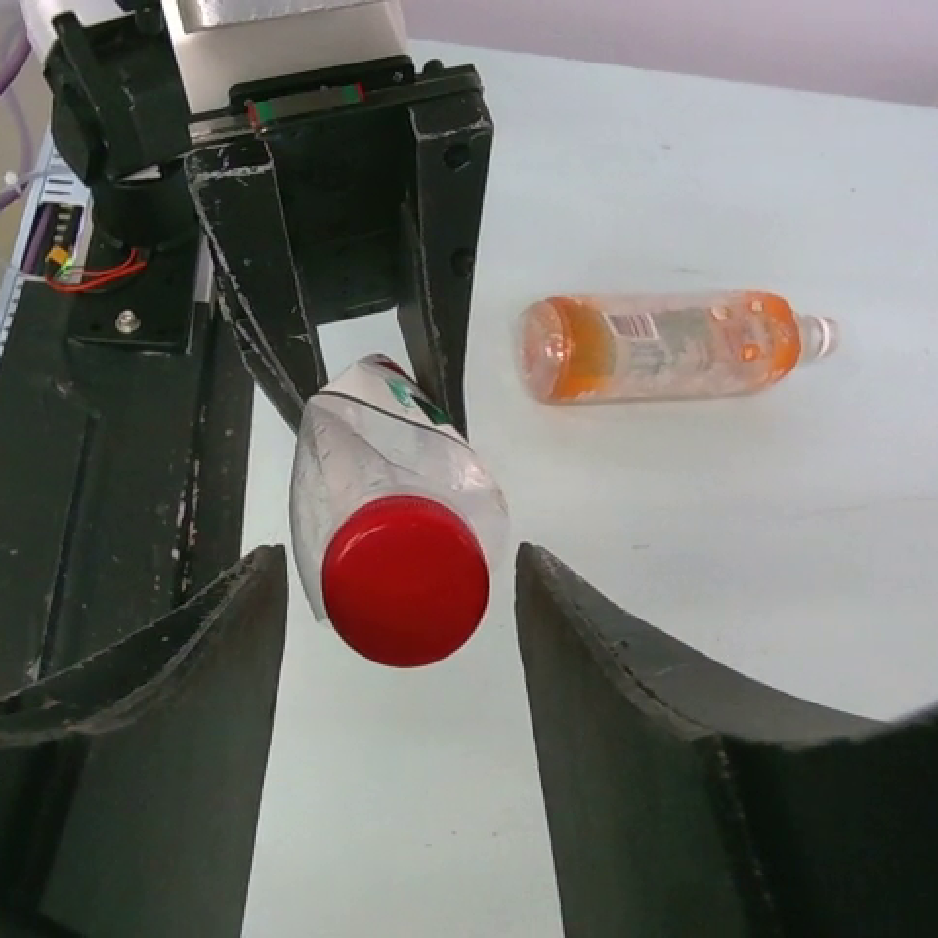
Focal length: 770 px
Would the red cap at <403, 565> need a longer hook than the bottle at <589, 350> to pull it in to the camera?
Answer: No.
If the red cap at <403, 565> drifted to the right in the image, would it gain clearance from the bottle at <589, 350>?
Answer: No.
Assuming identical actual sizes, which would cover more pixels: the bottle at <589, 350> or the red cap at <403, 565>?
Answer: The red cap.
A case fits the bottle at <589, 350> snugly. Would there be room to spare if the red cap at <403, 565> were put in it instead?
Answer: Yes.
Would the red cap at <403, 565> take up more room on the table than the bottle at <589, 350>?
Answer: No.
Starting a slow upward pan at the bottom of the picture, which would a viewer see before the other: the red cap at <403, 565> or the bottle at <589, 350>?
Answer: The red cap.
